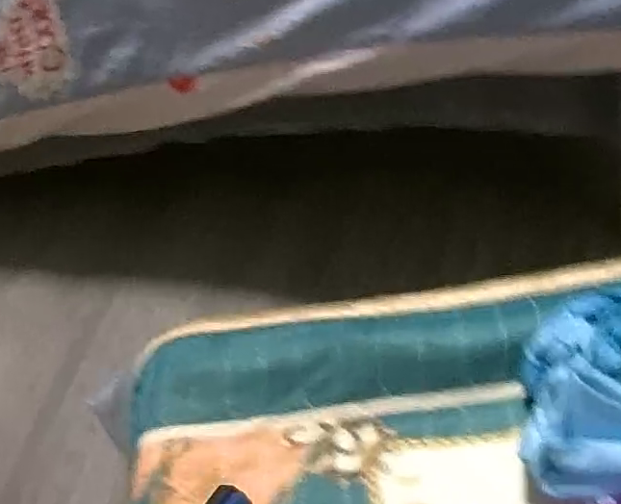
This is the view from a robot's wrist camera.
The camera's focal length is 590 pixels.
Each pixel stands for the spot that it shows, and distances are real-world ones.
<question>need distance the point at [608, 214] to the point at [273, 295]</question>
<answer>39.9 cm</answer>
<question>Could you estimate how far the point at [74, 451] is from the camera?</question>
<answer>57.7 cm</answer>
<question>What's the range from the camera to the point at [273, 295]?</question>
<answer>65.8 cm</answer>
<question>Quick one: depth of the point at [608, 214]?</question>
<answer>63.4 cm</answer>
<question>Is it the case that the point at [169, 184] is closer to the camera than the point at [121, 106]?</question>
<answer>no</answer>
